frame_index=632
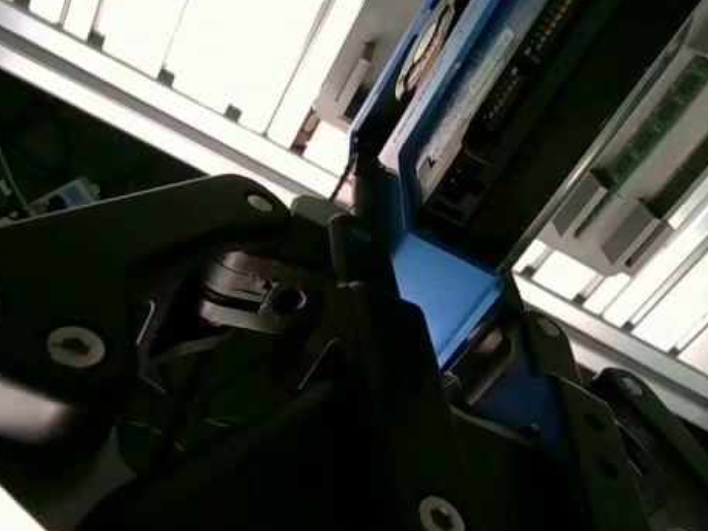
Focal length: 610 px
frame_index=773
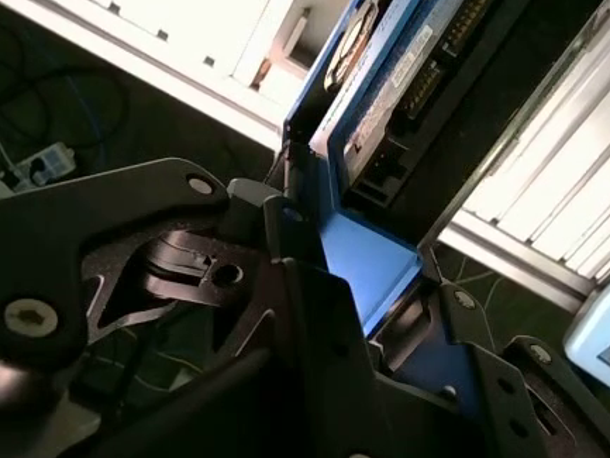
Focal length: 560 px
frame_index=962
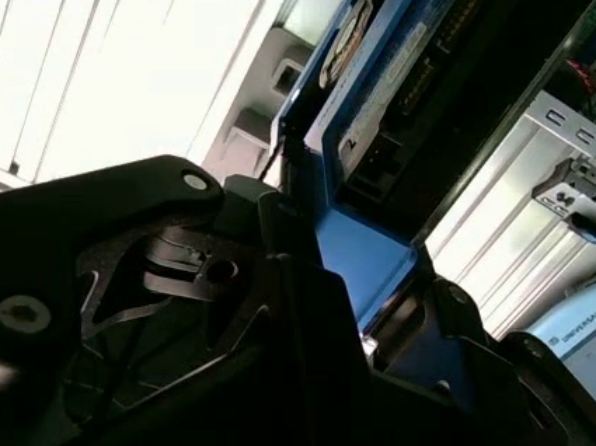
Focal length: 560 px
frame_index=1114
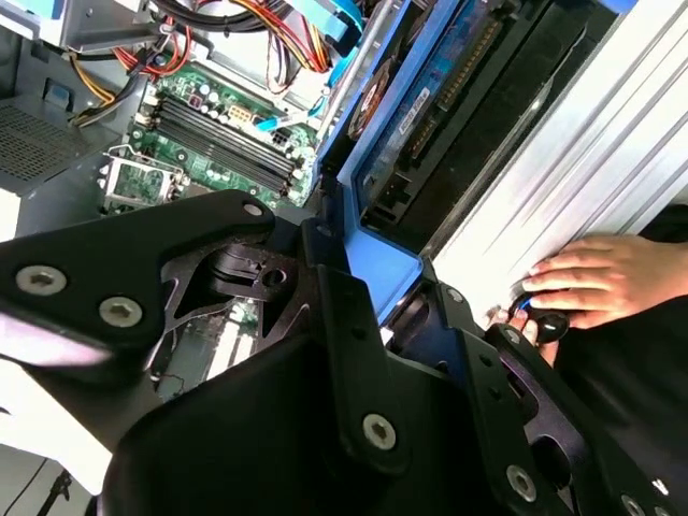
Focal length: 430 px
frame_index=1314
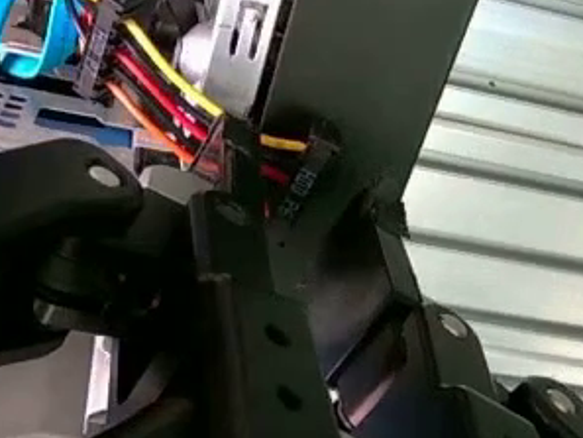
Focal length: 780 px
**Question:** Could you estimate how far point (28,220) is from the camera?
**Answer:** 9.3 cm

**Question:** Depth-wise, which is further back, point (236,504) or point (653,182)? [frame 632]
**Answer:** point (653,182)

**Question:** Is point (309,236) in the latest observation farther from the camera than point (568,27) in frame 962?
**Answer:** yep

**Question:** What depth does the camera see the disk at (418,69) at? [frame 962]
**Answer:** 12.1 cm

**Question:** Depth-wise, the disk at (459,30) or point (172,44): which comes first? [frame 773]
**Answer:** the disk at (459,30)

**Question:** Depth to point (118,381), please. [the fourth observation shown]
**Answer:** 6.5 cm

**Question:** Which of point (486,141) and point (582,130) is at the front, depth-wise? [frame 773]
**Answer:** point (486,141)

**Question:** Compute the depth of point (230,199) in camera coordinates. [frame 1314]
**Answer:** 12.4 cm

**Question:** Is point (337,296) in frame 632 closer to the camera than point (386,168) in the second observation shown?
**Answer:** yep

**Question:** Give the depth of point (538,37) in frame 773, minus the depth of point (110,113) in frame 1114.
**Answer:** -28.5 cm

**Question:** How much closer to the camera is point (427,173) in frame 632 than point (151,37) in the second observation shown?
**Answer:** 29.4 cm

